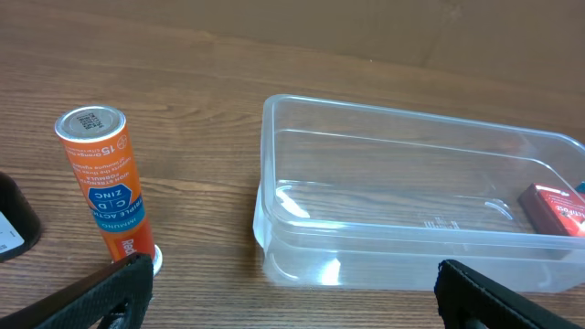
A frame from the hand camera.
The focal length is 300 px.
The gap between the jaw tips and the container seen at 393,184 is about 0.254 meters.
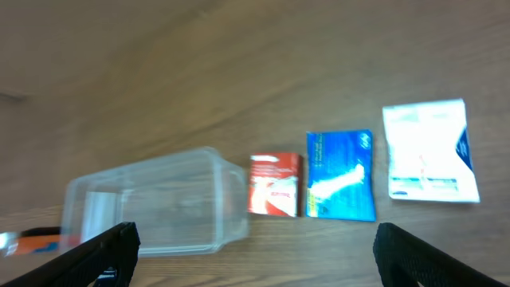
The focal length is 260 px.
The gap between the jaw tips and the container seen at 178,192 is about 0.406 meters.
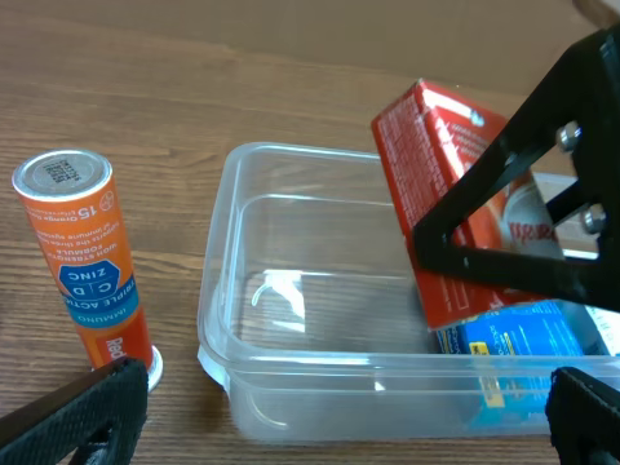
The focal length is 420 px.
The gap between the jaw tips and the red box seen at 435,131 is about 0.095 meters.
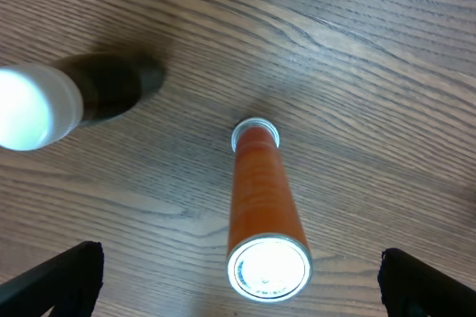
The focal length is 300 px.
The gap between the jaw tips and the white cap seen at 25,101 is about 0.088 meters.
